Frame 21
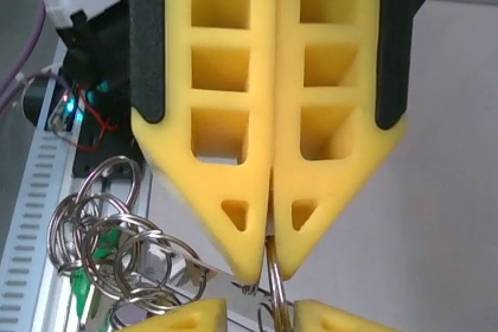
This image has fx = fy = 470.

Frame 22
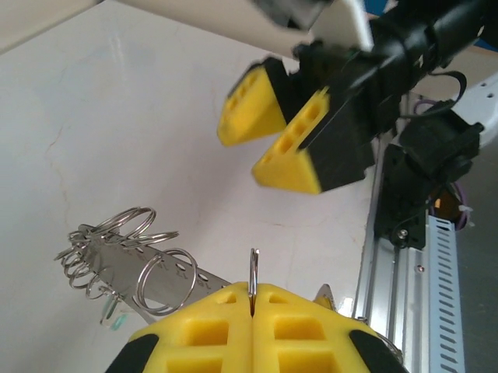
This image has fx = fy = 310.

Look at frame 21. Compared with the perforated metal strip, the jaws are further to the right in the image.
